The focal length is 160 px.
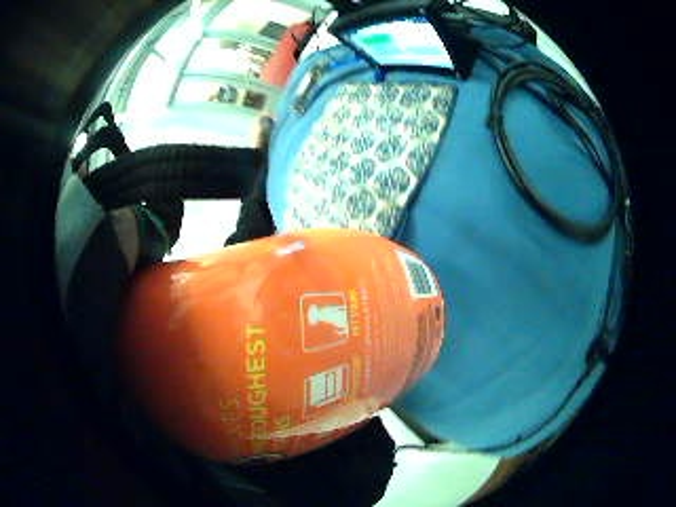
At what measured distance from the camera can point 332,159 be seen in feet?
0.690

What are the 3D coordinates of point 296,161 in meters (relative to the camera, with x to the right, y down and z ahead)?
(-0.087, -0.152, 0.276)

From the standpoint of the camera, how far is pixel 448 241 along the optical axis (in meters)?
0.121

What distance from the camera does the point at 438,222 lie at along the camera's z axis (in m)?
0.127

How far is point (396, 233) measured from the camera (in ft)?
0.494

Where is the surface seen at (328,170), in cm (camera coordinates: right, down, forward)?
(-2.1, -10.2, 21.5)

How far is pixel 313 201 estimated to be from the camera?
0.233 metres

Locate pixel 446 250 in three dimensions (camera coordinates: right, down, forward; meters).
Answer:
(0.086, 0.006, 0.122)

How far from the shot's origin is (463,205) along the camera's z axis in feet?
0.366

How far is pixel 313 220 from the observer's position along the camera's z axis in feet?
0.757

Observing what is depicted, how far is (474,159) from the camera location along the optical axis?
0.334 feet

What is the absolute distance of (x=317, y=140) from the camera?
0.238m
